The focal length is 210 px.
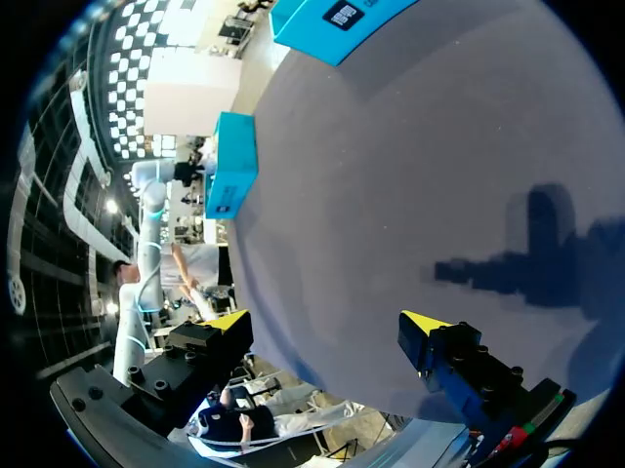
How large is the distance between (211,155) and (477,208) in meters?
0.850

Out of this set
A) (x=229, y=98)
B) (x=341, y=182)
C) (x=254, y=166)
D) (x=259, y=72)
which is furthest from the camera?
(x=229, y=98)

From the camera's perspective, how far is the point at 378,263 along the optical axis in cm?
27.6

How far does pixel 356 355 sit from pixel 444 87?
426mm

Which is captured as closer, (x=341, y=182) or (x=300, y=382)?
(x=341, y=182)

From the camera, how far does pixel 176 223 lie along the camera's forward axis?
5.770 m

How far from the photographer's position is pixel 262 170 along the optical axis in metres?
0.586

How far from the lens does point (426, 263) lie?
0.219m

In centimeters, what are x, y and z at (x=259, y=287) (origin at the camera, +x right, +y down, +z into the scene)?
(-22.9, 16.3, 66.3)

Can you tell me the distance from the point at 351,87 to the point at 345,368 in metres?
0.517

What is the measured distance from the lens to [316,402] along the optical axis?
1.954 m

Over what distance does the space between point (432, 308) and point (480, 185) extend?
0.151m

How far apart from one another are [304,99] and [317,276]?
39.6 cm

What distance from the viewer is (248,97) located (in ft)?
10.992

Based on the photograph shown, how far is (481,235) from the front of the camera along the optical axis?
0.166 metres

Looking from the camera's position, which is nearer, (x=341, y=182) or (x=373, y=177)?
(x=373, y=177)

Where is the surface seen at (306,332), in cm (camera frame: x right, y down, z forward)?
(-4.7, 21.6, 43.9)

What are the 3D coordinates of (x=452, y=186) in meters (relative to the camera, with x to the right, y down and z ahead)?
(0.137, -0.057, 0.187)

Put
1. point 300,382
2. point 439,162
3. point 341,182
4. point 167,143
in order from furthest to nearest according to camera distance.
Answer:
point 167,143 → point 300,382 → point 341,182 → point 439,162

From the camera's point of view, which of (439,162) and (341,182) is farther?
(341,182)

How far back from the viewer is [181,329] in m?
0.068

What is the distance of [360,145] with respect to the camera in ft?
0.930

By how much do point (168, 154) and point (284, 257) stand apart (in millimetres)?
7171
